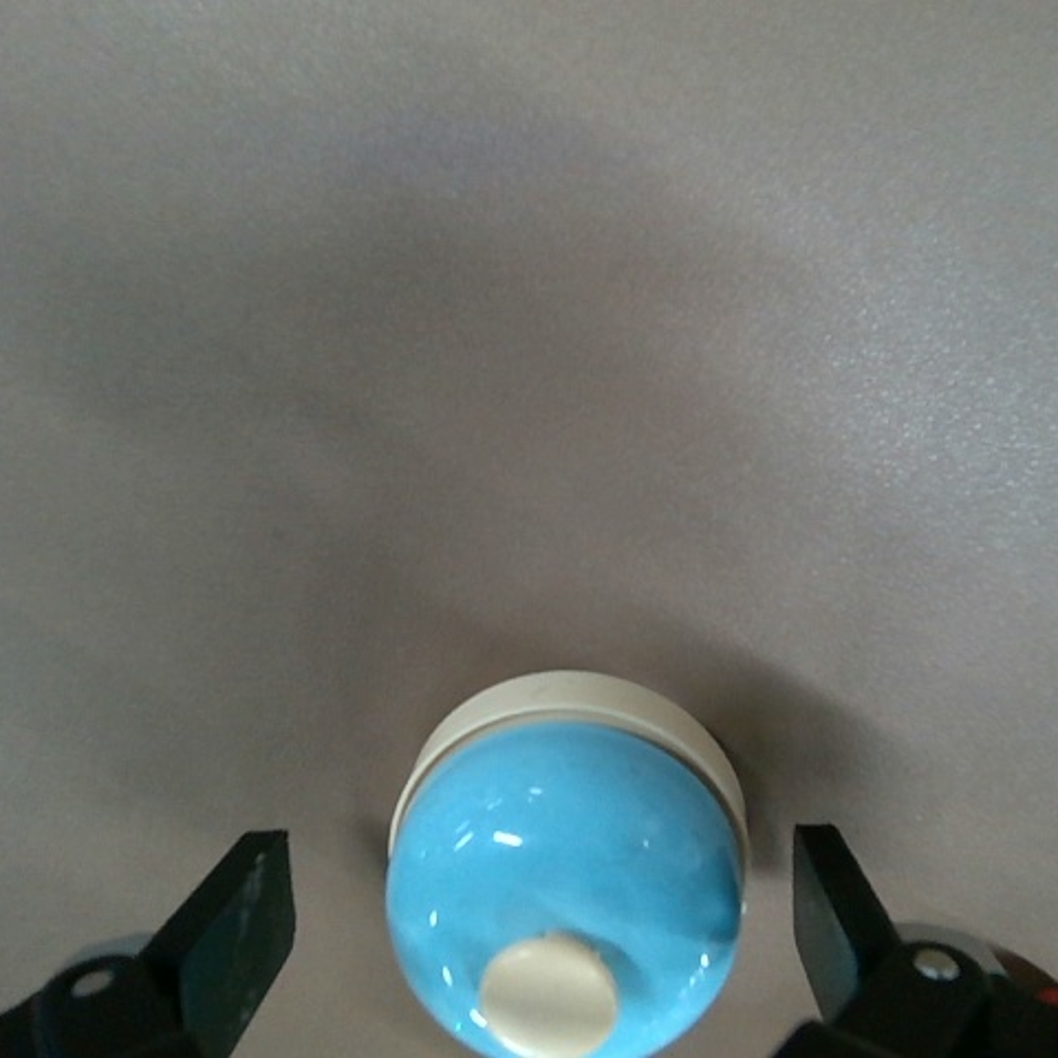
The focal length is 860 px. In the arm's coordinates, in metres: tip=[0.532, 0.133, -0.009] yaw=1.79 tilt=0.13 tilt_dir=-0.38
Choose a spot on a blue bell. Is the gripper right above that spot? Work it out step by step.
Blue bell: at (560, 882)
Going straight down, the gripper lands at: (541, 842)
Gap right in the picture ≈ 0.008 m
Gap up in the picture ≈ 0.019 m, after correcting for the viewing angle (in raw pixels, the point is below the landing spot)
Picture right, in the arm's axes = (cos(yaw), sin(yaw)) = (cos(1.79), sin(1.79)) = (-0.217, 0.976)
Picture up, in the arm's axes = (-sin(yaw), cos(yaw)) = (-0.976, -0.217)
Move = gap right · picture right + gap up · picture up = 0.008 · (-0.217, 0.976) + 0.019 · (-0.976, -0.217) = (-0.020, 0.004) m
Target = tip + move = (0.532, 0.133) + (-0.020, 0.004) = (0.512, 0.137) m
Length of the move = √((-0.020)² + 0.004²) = 0.02040 m
Lined up (within 0.02 m)? 0.02040 ≥ 0.02, so no
